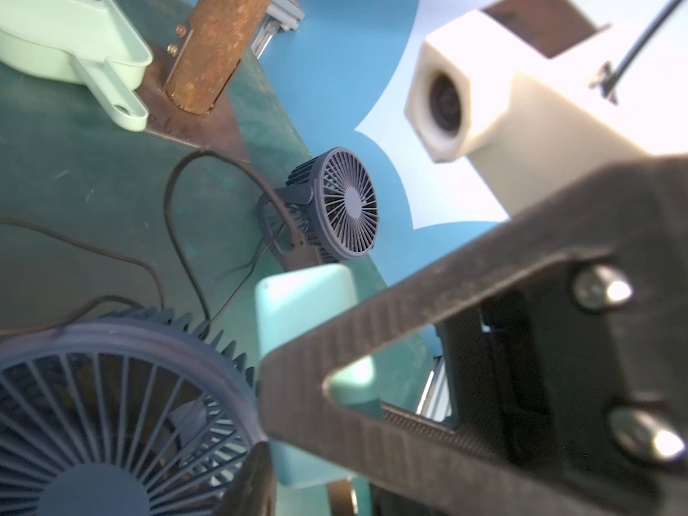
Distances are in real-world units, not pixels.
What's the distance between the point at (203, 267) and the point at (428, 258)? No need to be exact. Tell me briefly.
~0.38 m
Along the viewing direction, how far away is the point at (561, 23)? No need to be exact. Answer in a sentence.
The camera is 0.08 m from the point at (561, 23).
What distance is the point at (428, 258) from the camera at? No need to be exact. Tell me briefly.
0.52 m.
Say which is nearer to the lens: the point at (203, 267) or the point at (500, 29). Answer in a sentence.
That would be the point at (500, 29).
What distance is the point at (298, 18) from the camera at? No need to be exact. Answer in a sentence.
It's about 0.50 m away.
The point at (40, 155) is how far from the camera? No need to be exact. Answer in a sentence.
The point at (40, 155) sits about 0.20 m away.
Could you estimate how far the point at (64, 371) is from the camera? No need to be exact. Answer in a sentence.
I'd estimate 0.10 m.
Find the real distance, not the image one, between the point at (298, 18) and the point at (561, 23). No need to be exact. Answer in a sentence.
It's about 0.55 m.
